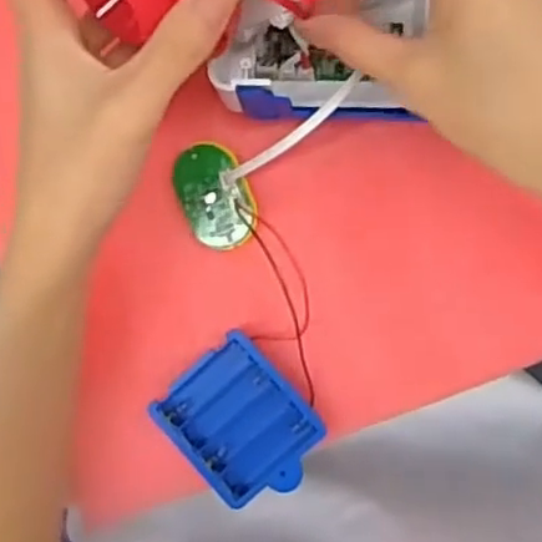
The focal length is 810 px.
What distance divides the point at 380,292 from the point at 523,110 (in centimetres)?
15.1

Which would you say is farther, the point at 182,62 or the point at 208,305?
the point at 208,305

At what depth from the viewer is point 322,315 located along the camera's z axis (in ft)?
1.368

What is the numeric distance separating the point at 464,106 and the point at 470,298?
0.144 m

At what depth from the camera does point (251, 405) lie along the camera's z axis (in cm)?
41.0

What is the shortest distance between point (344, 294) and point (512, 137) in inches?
5.81

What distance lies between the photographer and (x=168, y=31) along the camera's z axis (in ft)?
0.960

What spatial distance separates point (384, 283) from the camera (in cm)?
41.9

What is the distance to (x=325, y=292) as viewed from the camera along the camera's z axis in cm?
41.7

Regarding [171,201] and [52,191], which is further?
[171,201]

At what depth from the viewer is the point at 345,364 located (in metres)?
0.417

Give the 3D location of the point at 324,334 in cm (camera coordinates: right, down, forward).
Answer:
(2.7, 3.2, 41.7)

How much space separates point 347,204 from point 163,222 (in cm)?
9.4

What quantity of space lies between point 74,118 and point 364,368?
19.8 centimetres

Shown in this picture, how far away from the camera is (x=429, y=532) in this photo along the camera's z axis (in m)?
0.389

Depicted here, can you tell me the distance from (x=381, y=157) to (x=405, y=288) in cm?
6.8

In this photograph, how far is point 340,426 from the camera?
415mm

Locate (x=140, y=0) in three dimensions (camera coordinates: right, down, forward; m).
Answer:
(-0.051, -0.105, 0.307)

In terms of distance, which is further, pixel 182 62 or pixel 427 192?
pixel 427 192

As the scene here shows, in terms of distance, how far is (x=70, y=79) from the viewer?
0.307m

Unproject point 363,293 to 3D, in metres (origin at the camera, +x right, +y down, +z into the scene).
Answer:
(0.047, 0.011, 0.419)
